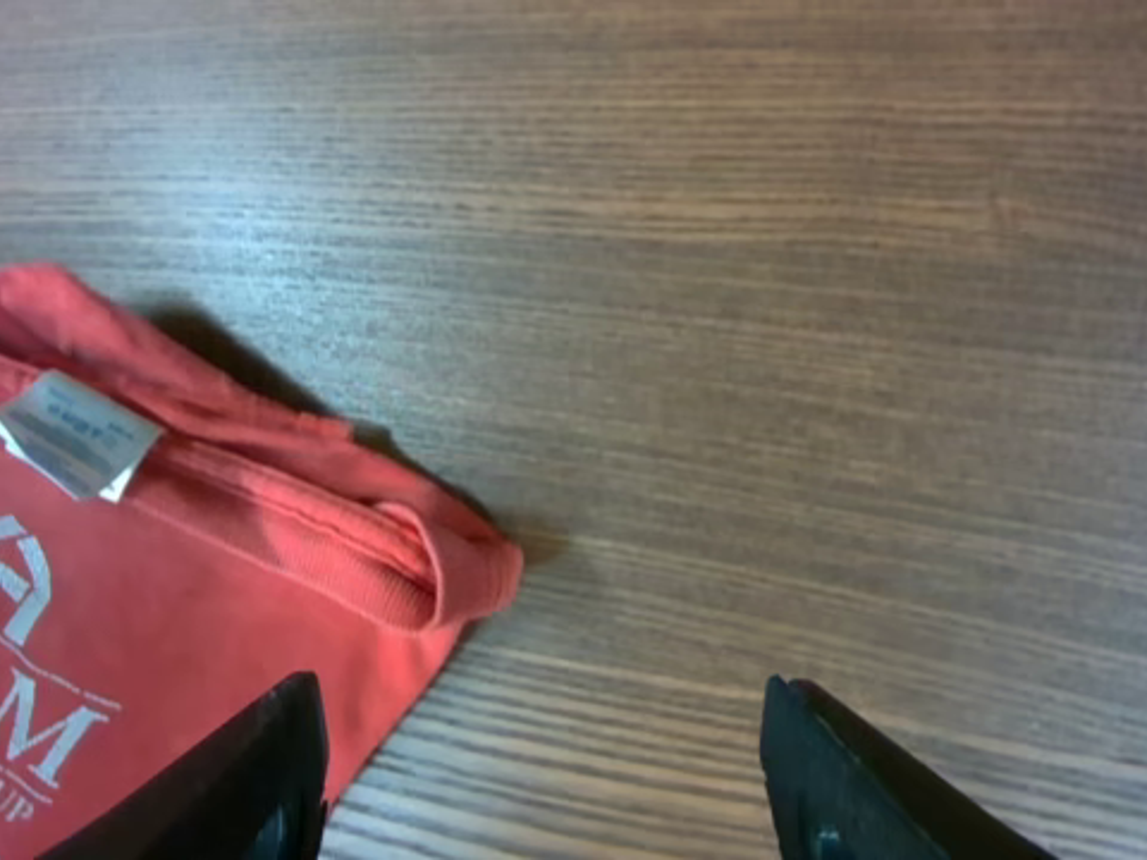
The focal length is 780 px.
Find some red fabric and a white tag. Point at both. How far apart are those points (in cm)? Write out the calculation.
Red fabric: at (285, 557), depth ~ 21.4 cm
White tag: at (72, 433), depth ~ 19.5 cm
Gap across the image ~ 5.8 cm
Depth gap = 21.4 - 19.5 = 1.9 cm
Distance = sqrt(gap across the image**2 + depth gap**2) = sqrt(5.8**2 + 1.9**2) = 6.1 cm
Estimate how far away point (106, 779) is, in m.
0.22
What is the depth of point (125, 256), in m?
0.25
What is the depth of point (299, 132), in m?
0.24
